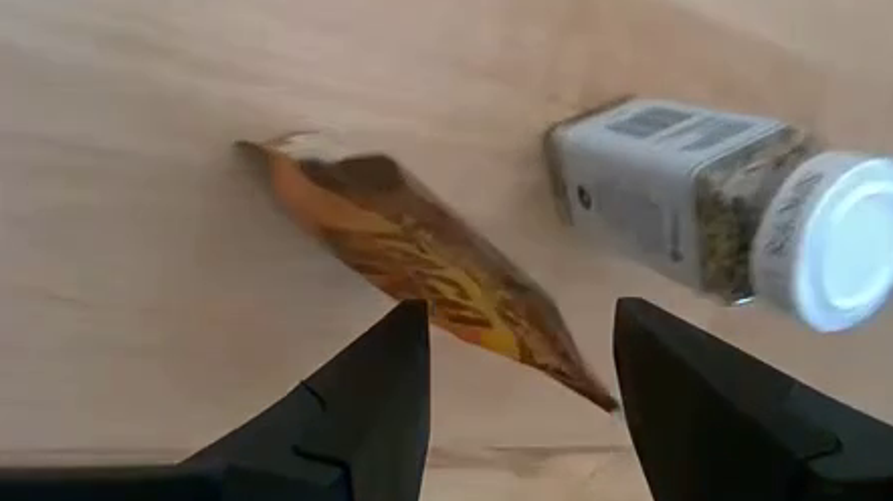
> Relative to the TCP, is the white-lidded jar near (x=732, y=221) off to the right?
Yes.
